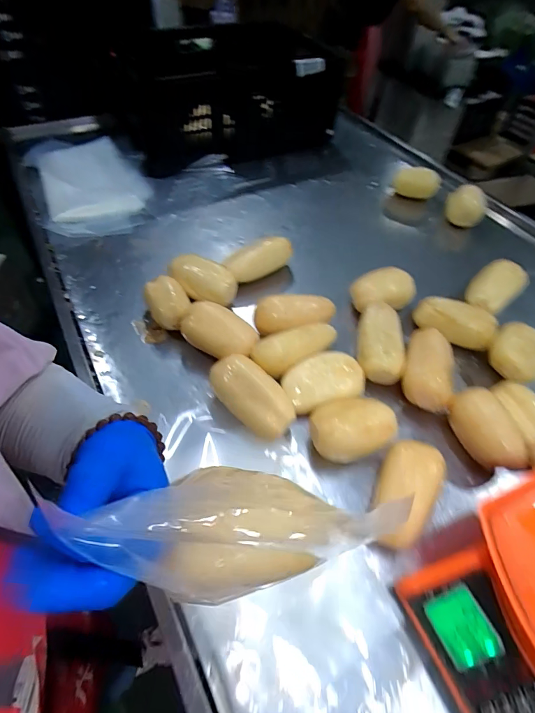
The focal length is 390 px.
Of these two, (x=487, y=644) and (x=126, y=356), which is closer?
(x=487, y=644)

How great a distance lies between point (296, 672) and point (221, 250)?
2.524 feet

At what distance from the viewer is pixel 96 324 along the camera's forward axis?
2.347ft

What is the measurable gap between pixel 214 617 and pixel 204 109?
112.9 centimetres

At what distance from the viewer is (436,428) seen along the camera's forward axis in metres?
0.620

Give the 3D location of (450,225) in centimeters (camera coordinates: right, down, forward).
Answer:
(47.9, -34.2, 101.1)

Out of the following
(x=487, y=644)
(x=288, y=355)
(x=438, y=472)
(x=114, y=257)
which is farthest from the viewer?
(x=114, y=257)

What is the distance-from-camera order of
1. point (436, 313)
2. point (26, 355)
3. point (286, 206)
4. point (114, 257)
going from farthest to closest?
point (286, 206)
point (114, 257)
point (436, 313)
point (26, 355)

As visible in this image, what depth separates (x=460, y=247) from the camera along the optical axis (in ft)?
3.290

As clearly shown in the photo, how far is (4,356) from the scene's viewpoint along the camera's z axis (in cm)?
32.1

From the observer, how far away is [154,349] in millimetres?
694

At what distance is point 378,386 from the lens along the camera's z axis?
64.5 centimetres

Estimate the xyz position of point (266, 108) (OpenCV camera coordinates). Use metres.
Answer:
(-0.003, -0.715, 1.115)

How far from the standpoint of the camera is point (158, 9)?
1612 mm

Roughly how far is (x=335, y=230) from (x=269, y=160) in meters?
0.337

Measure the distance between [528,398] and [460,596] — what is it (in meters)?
0.327

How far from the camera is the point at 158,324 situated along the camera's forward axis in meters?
0.709

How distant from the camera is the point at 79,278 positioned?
0.776 meters

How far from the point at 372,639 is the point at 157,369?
48.5cm

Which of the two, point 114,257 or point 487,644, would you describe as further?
point 114,257

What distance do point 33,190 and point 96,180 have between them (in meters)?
0.159

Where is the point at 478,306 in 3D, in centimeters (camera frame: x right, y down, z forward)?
(38.5, -9.1, 70.6)

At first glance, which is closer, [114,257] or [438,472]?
[438,472]
